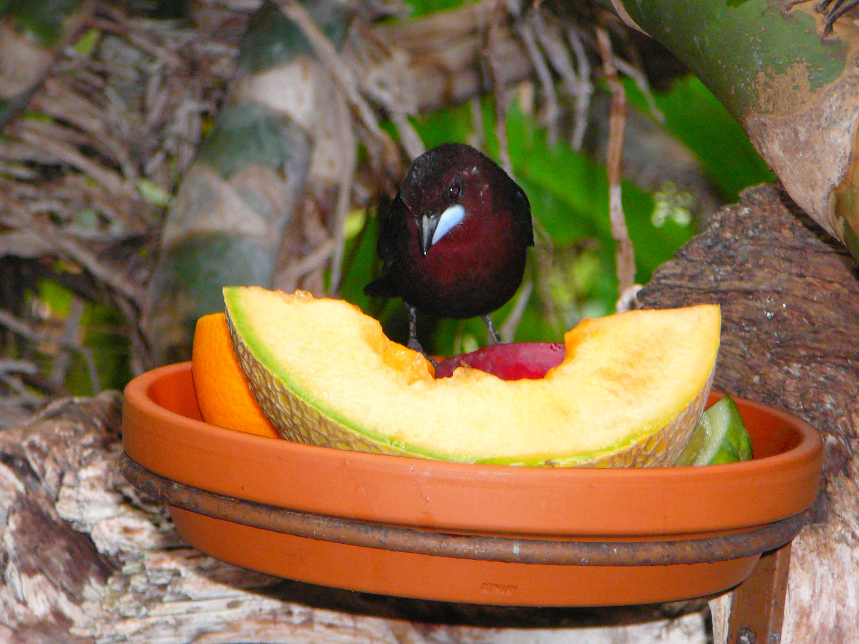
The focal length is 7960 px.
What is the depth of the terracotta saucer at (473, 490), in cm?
227.2
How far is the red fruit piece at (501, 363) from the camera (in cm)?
272.7
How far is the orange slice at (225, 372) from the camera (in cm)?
272.0
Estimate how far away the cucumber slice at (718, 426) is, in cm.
271.8
